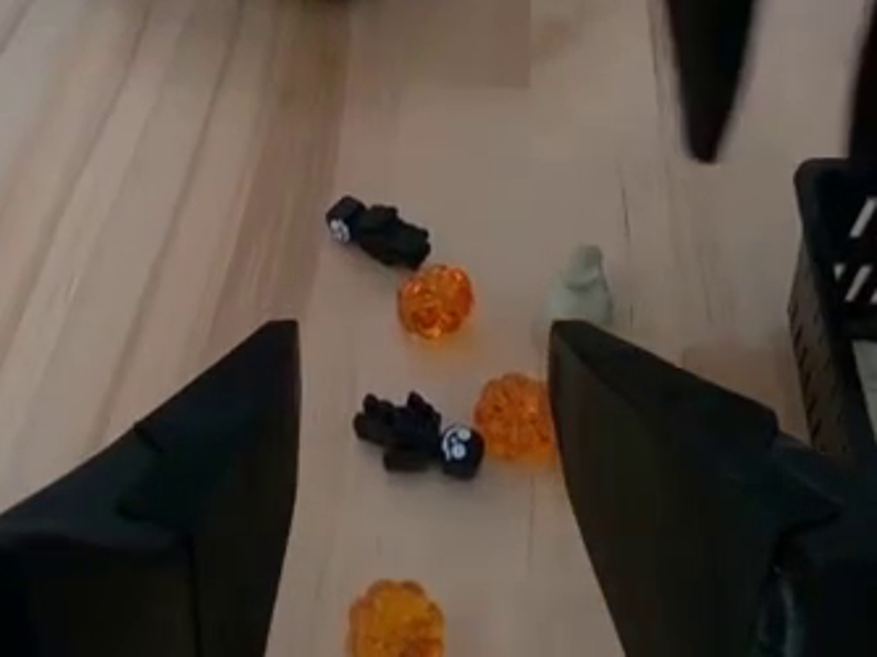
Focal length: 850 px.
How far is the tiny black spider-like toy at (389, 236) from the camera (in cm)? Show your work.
Real size ≈ 3.4 cm
Edges: (332, 207), (426, 255)
Size in pixels = √((426 - 332)² + (255 - 207)²) = 106 px
Distance from the camera = focal length × real size / size in pixels = 850 × 3.4 / 106 = 27.3 cm
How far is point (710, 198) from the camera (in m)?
0.28
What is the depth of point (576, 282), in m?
0.24
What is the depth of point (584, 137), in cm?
29.7
